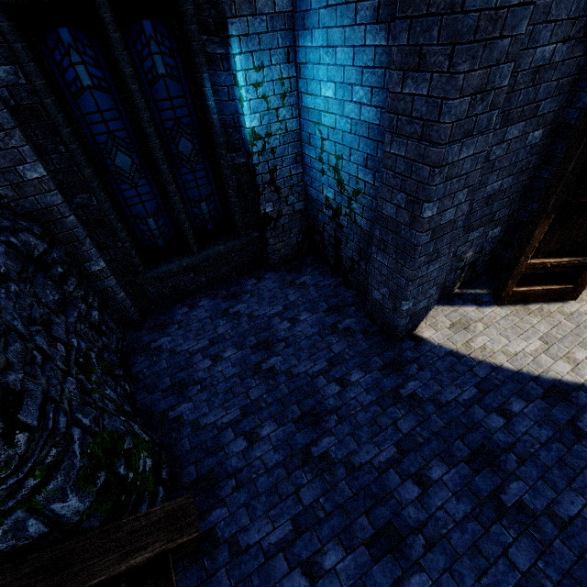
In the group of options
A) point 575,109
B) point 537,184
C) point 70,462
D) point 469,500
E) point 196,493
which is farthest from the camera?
point 537,184

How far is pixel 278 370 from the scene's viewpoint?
4.65 m

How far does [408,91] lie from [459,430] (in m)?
3.97

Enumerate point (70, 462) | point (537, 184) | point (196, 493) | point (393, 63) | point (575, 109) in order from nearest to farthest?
point (70, 462)
point (393, 63)
point (196, 493)
point (575, 109)
point (537, 184)

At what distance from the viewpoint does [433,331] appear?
494cm

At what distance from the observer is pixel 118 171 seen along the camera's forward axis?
15.4 ft

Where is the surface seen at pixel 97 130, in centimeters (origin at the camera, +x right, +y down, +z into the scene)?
(-286, -238, 429)

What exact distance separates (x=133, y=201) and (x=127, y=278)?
4.52ft

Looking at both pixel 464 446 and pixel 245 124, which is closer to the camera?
pixel 464 446

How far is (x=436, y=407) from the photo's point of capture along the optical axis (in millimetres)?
3994

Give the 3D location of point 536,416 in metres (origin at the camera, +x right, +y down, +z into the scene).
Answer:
(3.14, 1.60, 3.79)

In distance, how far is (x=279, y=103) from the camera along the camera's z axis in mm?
4715

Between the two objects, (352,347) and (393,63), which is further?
(352,347)

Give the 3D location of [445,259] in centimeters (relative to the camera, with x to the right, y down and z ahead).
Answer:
(211, -48, 408)

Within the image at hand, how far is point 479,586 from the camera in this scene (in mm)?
2736

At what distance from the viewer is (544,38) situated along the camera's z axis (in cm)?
309

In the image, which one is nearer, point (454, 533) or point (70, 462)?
point (70, 462)

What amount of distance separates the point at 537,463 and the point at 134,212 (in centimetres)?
680

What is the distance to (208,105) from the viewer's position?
4.43m

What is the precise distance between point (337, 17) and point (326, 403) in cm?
500

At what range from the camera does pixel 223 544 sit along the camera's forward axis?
10.3 feet

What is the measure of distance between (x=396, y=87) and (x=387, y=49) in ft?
2.07

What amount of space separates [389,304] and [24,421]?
4316mm
